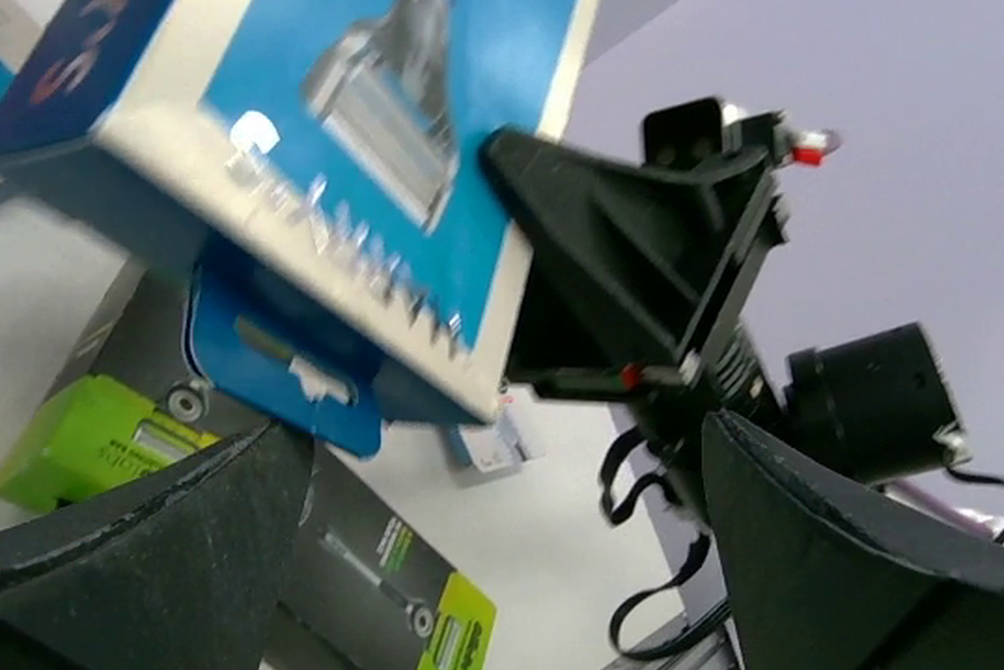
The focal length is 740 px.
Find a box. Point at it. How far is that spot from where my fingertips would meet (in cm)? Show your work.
Where the fingertips would meet: at (508, 421), depth: about 14.9 cm
Box: at (265, 86), depth: about 11.9 cm
Ahead = object depth - fingertip depth = 11.9 - 14.9 = -3.0 cm
Right of the fingertips: about -3.9 cm
Down from the fingertips: about -5.8 cm
Total distance = sqrt(ahead^2 + right^2 + down^2) = sqrt((-3.0)^2 + (-3.9)^2 + (-5.8)^2) = 7.6 cm
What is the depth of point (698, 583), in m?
0.888
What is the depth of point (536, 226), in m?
0.194
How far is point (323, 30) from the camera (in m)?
0.132
